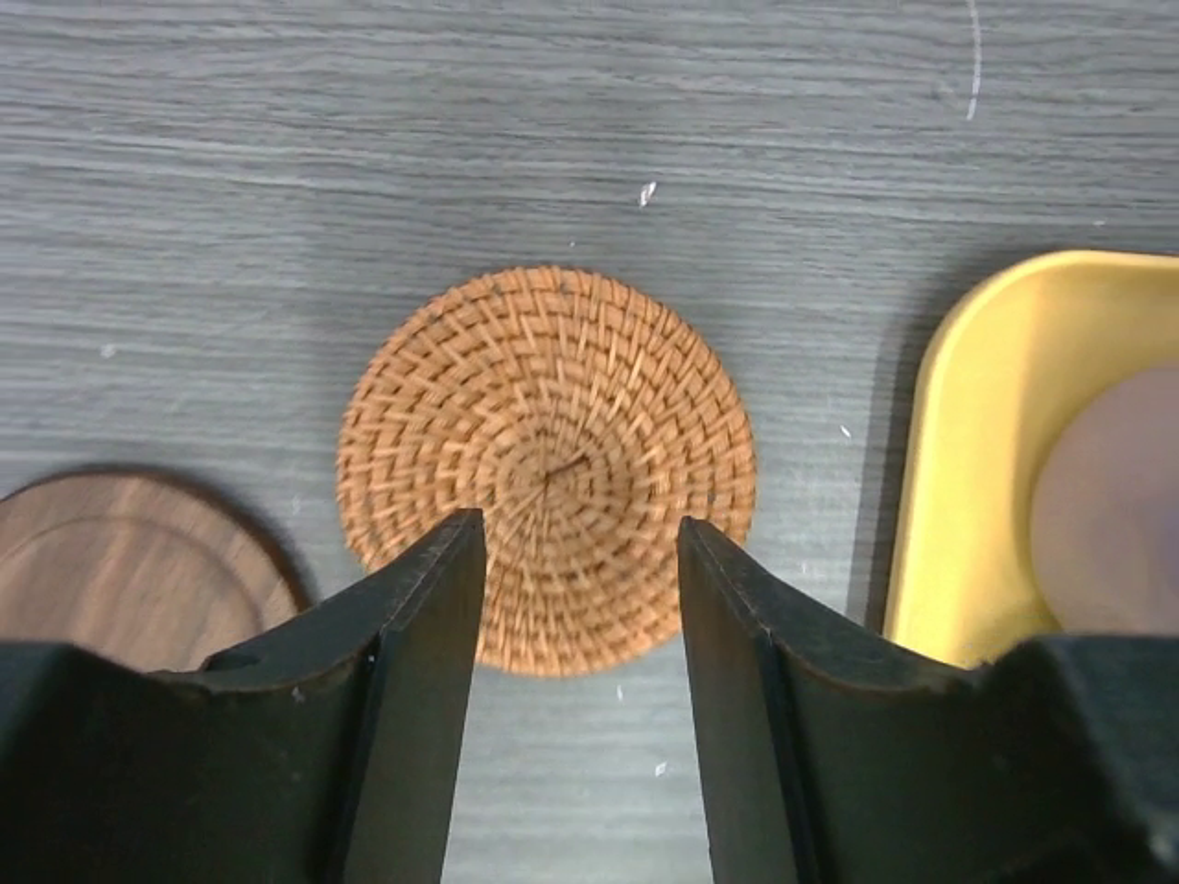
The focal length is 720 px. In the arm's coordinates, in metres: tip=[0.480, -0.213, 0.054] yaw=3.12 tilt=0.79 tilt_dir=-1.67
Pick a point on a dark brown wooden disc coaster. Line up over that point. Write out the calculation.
Dark brown wooden disc coaster: at (129, 564)
Where the gripper would land: (572, 506)
Error right in the picture ~ -0.105 m
Error up in the picture ~ -0.015 m
Picture right, in the arm's axes = (cos(yaw), sin(yaw)) = (cos(3.12), sin(3.12)) = (-1.000, 0.022)
Picture up, in the arm's axes = (-sin(yaw), cos(yaw)) = (-0.022, -1.000)
Move = error right * picture right + error up * picture up = -0.105 * (-1.000, 0.022) + (-0.015) * (-0.022, -1.000) = (0.105, 0.013) m
New position = tip + move = (0.480, -0.213) + (0.105, 0.013) = (0.585, -0.200) m
Length of the move = sqrt(0.105**2 + 0.013**2) = 0.106 m
Lined up before the move (within 0.02 m)? 0.106 >= 0.02, so no
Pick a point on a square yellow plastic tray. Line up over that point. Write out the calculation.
Square yellow plastic tray: at (958, 424)
Where the gripper would land: (572, 506)
Error right in the picture ~ 0.095 m
Error up in the picture ~ 0.020 m
Picture right, in the arm's axes = (cos(yaw), sin(yaw)) = (cos(3.12), sin(3.12)) = (-1.000, 0.022)
Picture up, in the arm's axes = (-sin(yaw), cos(yaw)) = (-0.022, -1.000)
Move = error right * picture right + error up * picture up = 0.095 * (-1.000, 0.022) + 0.020 * (-0.022, -1.000) = (-0.095, -0.018) m
New position = tip + move = (0.480, -0.213) + (-0.095, -0.018) = (0.385, -0.231) m
Length of the move = sqrt((-0.095)**2 + (-0.018)**2) = 0.097 m
Lined up before the move (within 0.02 m)? 0.097 >= 0.02, so no
